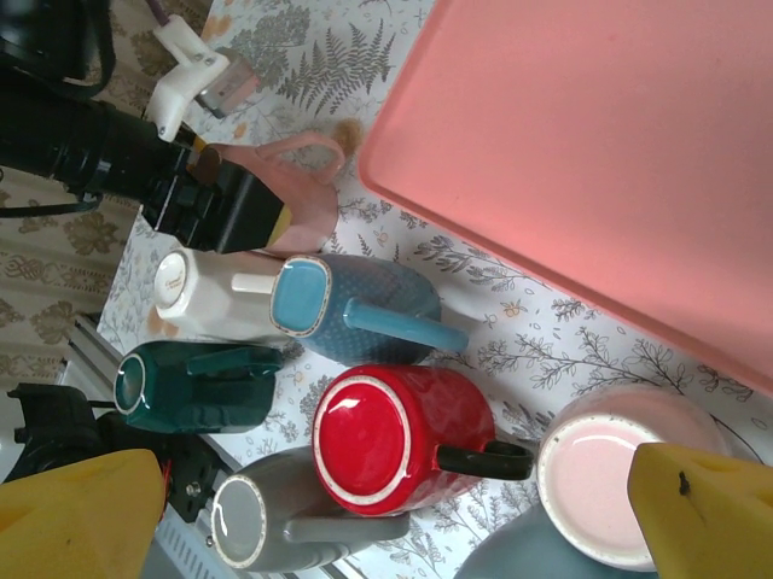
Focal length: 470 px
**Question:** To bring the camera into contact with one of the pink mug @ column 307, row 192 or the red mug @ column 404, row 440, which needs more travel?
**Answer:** the pink mug

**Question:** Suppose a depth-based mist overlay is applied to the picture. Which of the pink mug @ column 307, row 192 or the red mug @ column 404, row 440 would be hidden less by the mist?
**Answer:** the red mug

